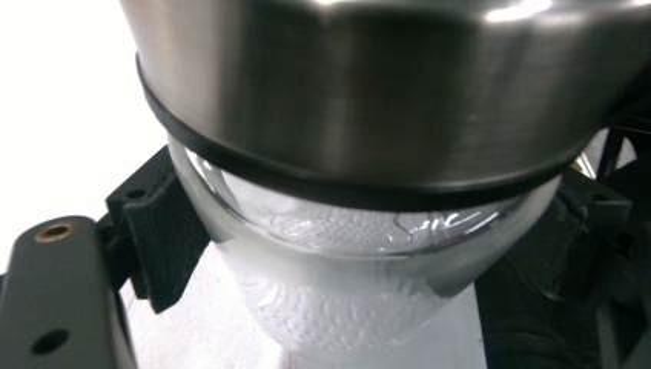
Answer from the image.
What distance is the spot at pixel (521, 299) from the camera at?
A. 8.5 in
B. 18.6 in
A. 8.5 in
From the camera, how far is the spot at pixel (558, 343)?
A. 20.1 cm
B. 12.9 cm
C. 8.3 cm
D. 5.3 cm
A. 20.1 cm
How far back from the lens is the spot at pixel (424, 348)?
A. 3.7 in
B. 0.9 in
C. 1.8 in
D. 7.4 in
D. 7.4 in
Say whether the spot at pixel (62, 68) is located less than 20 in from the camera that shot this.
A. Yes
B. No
A. Yes
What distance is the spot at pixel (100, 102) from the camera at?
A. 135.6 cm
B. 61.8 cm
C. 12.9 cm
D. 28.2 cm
D. 28.2 cm
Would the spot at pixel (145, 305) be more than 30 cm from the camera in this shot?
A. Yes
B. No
B. No
